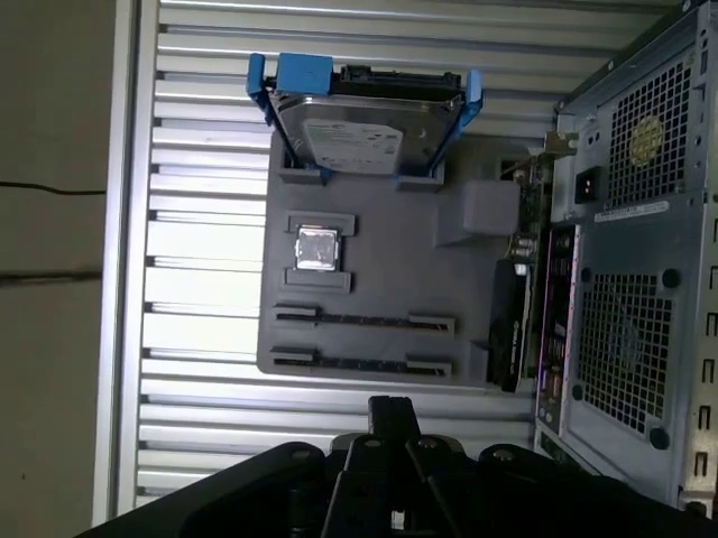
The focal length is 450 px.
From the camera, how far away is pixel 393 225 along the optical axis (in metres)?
0.37

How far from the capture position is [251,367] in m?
0.38

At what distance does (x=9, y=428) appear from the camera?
47.56 inches

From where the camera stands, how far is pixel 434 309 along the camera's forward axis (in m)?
0.37

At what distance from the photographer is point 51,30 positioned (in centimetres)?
118.8

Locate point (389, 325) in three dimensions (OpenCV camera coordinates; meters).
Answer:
(0.025, 0.042, 0.363)

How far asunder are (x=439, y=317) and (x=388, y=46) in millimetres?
233

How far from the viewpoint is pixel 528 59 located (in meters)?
0.38

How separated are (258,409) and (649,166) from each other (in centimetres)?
33.8

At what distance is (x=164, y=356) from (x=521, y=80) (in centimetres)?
38.6

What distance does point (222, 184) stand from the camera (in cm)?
37.6

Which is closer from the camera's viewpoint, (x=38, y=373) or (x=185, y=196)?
(x=185, y=196)

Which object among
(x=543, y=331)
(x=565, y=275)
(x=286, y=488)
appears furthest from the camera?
(x=543, y=331)

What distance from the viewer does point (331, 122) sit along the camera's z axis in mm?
250

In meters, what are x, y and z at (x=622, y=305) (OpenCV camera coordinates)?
(0.157, 0.019, 0.264)

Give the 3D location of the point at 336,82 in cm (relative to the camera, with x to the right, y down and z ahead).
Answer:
(-1.2, -9.6, 22.1)

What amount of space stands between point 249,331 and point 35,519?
1331mm

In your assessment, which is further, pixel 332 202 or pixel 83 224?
pixel 83 224

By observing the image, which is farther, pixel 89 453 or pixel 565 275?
pixel 89 453

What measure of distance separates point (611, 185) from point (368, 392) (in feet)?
0.80

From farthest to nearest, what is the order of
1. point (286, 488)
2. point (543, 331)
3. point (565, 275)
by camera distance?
1. point (543, 331)
2. point (565, 275)
3. point (286, 488)

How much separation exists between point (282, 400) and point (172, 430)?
9.9 cm

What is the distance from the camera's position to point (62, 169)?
118.7 centimetres
